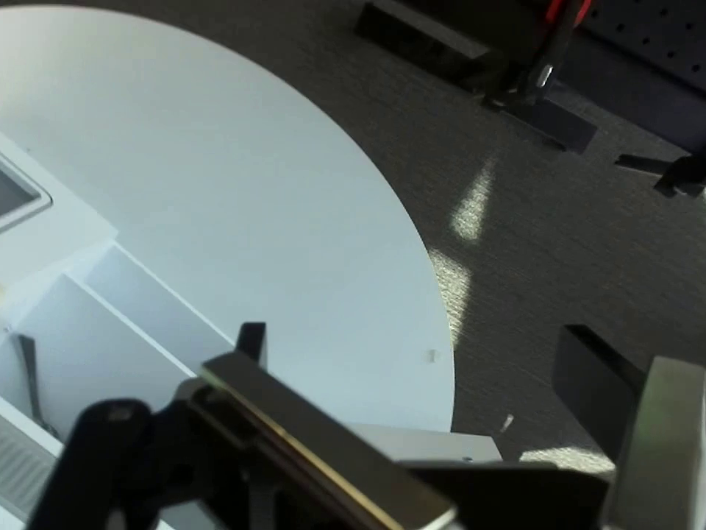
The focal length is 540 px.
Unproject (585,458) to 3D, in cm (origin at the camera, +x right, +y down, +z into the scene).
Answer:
(59.0, 49.3, 142.5)

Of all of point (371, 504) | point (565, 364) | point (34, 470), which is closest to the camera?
point (371, 504)

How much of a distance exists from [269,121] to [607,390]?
0.499 meters

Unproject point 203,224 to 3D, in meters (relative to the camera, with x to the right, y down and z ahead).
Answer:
(-0.169, -0.046, 0.598)

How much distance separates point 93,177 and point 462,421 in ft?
3.656

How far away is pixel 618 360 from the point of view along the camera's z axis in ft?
0.458

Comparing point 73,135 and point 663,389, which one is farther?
point 73,135

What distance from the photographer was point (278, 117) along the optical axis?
1.891 feet

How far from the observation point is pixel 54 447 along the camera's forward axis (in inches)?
11.75

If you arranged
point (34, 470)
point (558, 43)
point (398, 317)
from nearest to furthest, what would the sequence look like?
point (34, 470)
point (558, 43)
point (398, 317)

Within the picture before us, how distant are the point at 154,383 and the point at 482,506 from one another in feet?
1.492

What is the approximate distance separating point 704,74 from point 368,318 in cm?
38.8

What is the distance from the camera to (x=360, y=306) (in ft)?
2.064

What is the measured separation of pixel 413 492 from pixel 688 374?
0.263 ft

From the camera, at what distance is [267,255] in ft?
1.996

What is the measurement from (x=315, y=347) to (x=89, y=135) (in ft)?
1.140

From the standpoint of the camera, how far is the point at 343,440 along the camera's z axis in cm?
9.0

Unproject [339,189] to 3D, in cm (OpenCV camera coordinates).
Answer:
(-1.6, -8.3, 59.5)

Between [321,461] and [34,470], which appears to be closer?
[321,461]

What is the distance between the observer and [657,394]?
11.5 centimetres

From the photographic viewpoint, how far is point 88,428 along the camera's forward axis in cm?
9.5

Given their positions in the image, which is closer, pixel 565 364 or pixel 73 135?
pixel 565 364

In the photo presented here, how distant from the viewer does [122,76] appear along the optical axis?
0.561m
